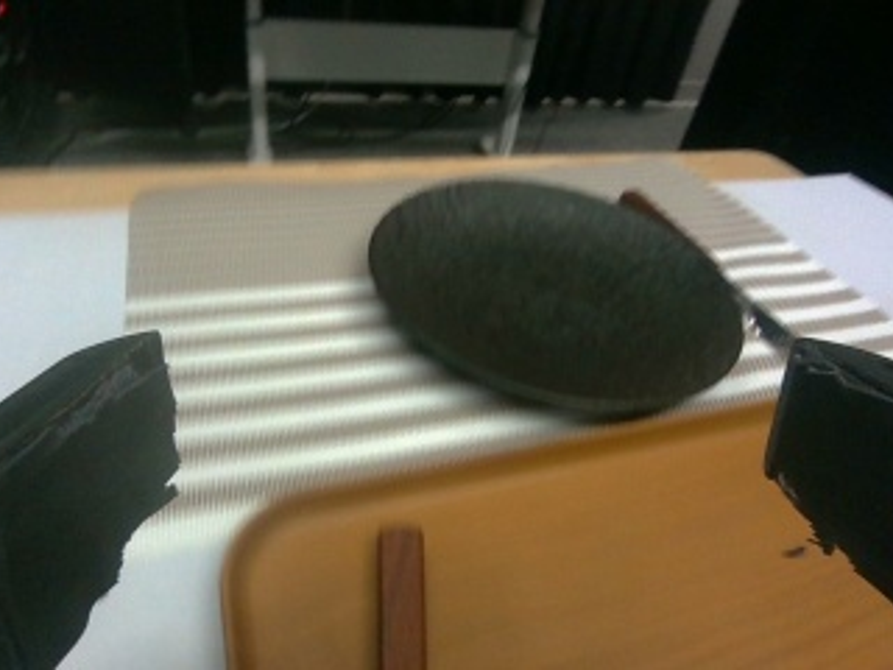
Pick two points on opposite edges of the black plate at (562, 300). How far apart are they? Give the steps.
Physical size ≈ 20.2 cm
Opposite edges: (369, 249), (740, 342)
Size in the image = √((740 - 369)² + (342 - 249)²) = 382 px
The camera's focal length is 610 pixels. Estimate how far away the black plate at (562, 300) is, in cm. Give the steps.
Distance from the camera = focal length · physical size / size in the image = 610 · 20.2 / 382 = 32.3 cm
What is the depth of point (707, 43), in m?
2.472
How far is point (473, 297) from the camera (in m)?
0.335
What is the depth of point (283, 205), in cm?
40.8
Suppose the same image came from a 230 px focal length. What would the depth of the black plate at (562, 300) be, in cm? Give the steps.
Distance from the camera = focal length · physical size / size in the image = 230 · 20.2 / 382 = 12.2 cm
